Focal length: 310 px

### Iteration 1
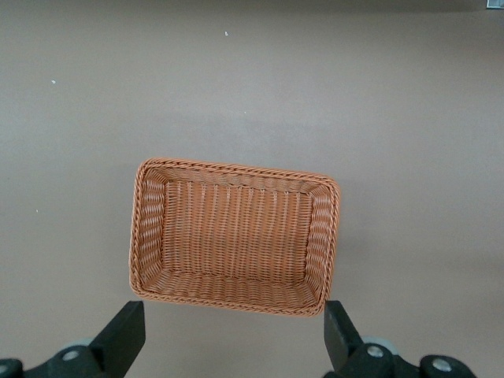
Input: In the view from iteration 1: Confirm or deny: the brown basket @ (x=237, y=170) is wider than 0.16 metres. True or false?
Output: True

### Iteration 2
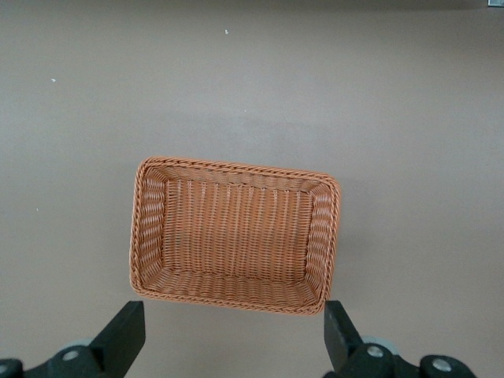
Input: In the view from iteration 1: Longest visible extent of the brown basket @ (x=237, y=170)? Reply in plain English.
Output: 0.334 metres or so.
